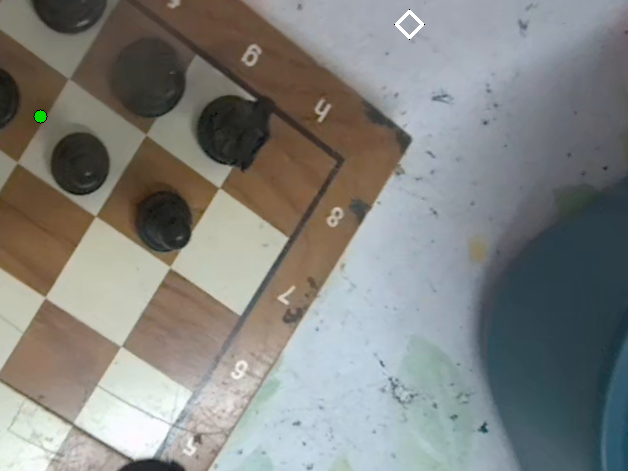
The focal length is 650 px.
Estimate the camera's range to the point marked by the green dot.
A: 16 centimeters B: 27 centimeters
A

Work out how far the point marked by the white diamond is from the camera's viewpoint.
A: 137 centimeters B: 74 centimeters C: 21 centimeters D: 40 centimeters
C

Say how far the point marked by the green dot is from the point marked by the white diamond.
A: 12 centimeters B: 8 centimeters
A

